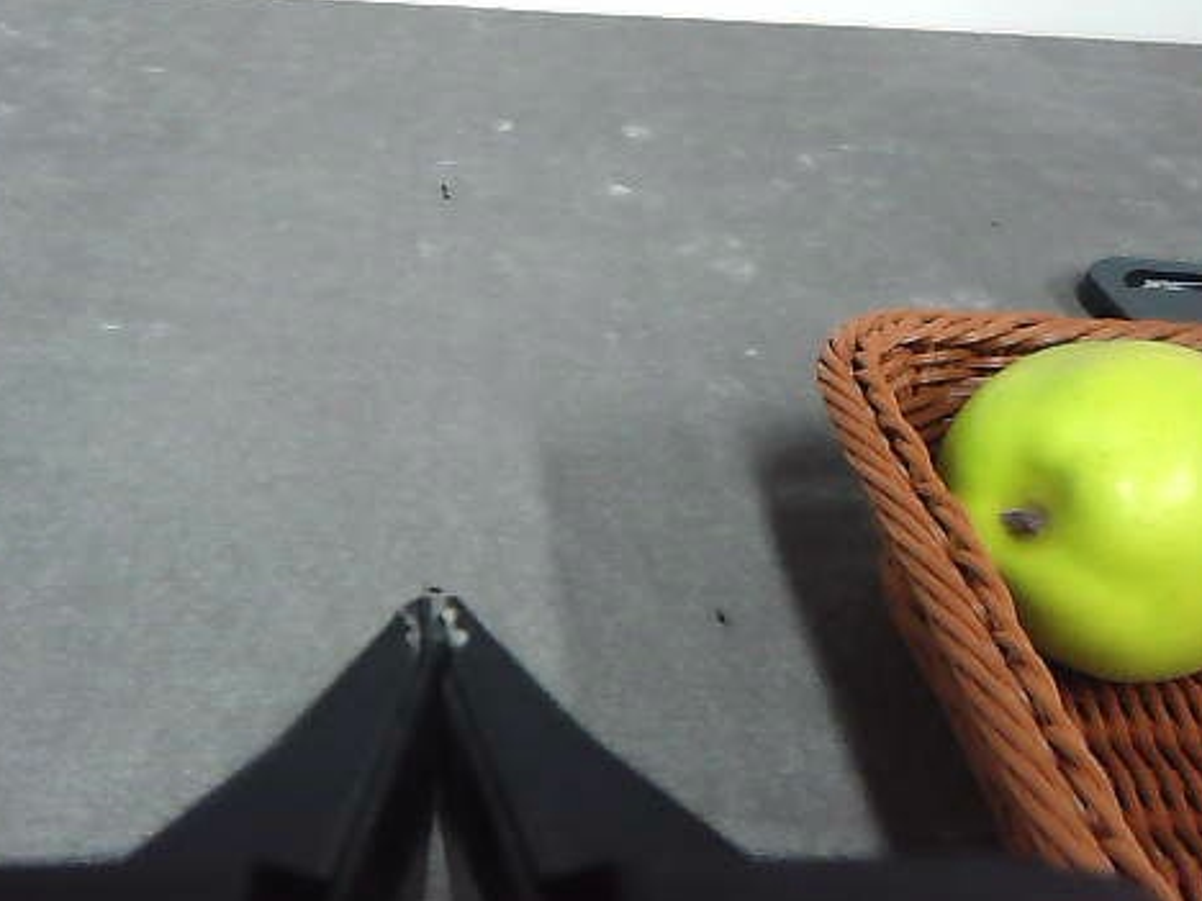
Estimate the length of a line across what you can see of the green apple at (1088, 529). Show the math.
True size ≈ 7.0 cm
Edge pixels: (1088, 342), (1088, 673)
Apparent size = 673 - 342 = 331 px
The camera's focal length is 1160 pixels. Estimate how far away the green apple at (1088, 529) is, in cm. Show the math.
Depth = focal length × true size / apparent size = 1160 × 7.0 / 331 = 24.5 cm
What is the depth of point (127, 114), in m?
0.554
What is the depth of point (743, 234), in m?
0.481
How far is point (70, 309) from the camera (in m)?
0.404
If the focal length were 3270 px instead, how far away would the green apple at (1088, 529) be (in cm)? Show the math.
Depth = focal length × true size / apparent size = 3270 × 7.0 / 331 = 69.2 cm
